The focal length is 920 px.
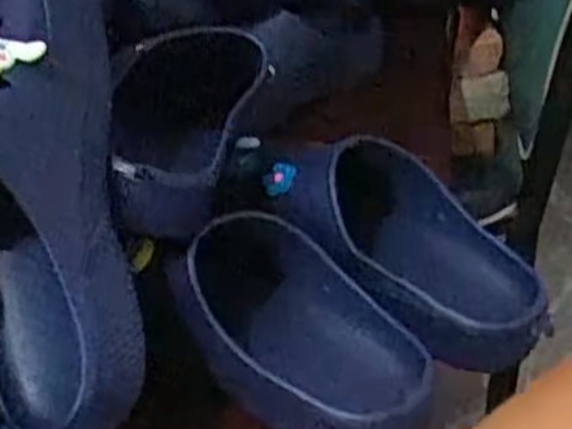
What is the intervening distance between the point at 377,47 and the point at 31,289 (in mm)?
589

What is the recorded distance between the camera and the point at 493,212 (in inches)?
43.65

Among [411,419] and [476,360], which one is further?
[476,360]

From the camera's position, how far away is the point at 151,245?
548 millimetres

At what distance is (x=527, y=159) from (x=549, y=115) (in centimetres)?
7.1

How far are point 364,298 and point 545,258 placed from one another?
1.17 meters

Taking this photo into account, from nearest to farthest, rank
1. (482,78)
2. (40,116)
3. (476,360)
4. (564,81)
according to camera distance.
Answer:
(40,116)
(476,360)
(564,81)
(482,78)

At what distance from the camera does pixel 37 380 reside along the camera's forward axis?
49.0 cm

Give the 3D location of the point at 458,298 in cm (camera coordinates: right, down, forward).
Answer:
(11.2, 5.4, 60.9)

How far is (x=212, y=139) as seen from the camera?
677 millimetres

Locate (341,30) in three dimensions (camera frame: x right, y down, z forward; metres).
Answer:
(0.056, -0.187, 0.933)

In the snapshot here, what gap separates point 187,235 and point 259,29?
1.162 feet

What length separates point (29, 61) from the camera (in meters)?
0.47

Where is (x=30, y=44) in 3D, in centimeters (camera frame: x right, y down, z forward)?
(-13.3, -8.8, 46.9)

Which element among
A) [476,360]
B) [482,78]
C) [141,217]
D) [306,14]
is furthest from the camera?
[482,78]

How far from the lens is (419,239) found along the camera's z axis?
2.061 feet

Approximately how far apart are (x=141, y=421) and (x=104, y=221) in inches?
5.99

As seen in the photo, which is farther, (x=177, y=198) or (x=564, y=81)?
(x=564, y=81)

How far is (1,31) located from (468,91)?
0.69 metres

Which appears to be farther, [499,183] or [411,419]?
[499,183]

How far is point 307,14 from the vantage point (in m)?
0.89

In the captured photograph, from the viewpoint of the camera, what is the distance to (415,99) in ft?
3.33

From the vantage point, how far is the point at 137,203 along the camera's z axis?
0.53 metres
